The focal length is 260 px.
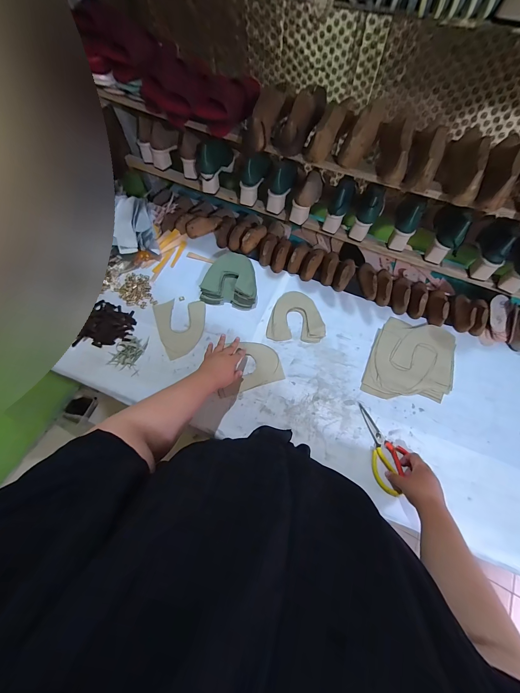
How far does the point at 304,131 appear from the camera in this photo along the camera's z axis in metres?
0.64

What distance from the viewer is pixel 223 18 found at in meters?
0.77

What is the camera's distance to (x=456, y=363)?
2.442ft

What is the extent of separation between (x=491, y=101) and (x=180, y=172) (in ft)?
3.07

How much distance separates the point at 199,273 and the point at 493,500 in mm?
1006

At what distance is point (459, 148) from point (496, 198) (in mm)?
173

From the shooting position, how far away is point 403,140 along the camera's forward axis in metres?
0.57

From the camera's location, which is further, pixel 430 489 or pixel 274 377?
pixel 274 377

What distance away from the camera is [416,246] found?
1.08 m

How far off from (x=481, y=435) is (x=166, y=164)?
126.3 centimetres

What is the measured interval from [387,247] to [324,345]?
35.8 cm

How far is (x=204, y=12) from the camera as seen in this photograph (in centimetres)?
77.7

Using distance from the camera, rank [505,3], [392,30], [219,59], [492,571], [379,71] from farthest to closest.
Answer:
[492,571] → [219,59] → [379,71] → [392,30] → [505,3]

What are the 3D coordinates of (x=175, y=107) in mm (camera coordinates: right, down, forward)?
(-215, -606, 665)

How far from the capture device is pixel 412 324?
0.80 metres

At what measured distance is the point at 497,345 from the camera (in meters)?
0.77

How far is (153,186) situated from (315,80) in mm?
707

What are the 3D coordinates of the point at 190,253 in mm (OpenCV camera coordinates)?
(-246, -328, 929)

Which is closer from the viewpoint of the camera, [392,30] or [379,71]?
[392,30]

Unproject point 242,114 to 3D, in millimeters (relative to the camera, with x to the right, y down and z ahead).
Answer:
(-47, -611, 690)

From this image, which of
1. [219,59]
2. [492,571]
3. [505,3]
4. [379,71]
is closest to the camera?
[505,3]

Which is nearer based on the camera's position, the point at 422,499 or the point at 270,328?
the point at 422,499

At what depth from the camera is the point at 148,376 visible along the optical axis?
0.73m
